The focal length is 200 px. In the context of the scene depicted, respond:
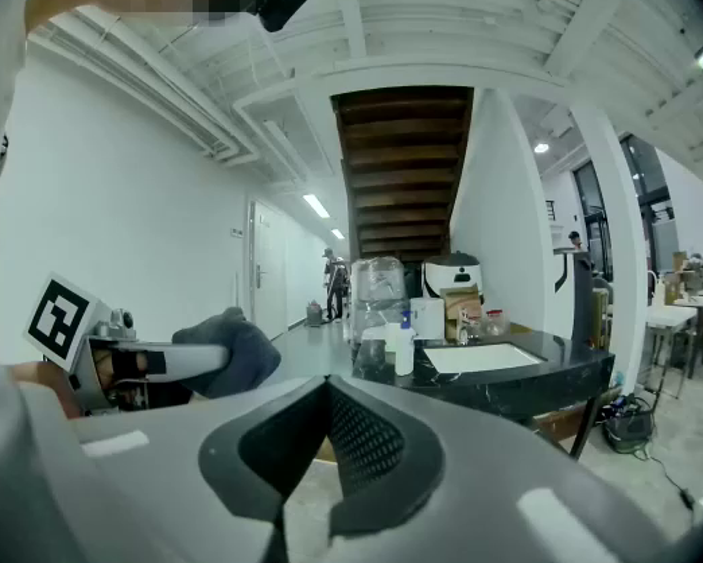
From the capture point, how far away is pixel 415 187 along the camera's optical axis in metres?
2.20

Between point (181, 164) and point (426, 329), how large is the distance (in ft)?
8.32

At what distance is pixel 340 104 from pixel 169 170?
1.60 m

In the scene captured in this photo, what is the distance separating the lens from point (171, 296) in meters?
1.32

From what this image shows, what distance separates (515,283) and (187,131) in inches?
118.82

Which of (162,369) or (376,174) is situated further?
(376,174)

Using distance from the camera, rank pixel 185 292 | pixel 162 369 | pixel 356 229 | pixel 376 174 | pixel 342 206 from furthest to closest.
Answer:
pixel 342 206, pixel 356 229, pixel 376 174, pixel 185 292, pixel 162 369

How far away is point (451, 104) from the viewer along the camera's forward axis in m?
1.35

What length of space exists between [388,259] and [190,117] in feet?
7.49

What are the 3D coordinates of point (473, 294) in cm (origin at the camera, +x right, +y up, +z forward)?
(100.6, -10.8, 156.3)

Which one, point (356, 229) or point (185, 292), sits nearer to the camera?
point (185, 292)

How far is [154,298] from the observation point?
116.6 cm

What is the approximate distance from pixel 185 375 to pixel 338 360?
2198 mm

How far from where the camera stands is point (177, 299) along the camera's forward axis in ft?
4.52

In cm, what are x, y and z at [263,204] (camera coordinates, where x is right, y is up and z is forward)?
(-124.6, 110.6, 262.9)

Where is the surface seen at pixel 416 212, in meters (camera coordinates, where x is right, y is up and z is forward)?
(0.829, 0.868, 2.445)

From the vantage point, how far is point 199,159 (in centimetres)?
151.5

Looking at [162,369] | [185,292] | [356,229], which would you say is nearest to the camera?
[162,369]

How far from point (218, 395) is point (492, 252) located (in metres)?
2.09

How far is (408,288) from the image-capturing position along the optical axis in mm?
2548

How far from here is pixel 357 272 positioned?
200.1 centimetres

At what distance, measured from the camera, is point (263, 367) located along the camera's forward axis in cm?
17.6

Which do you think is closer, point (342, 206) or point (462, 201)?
point (462, 201)
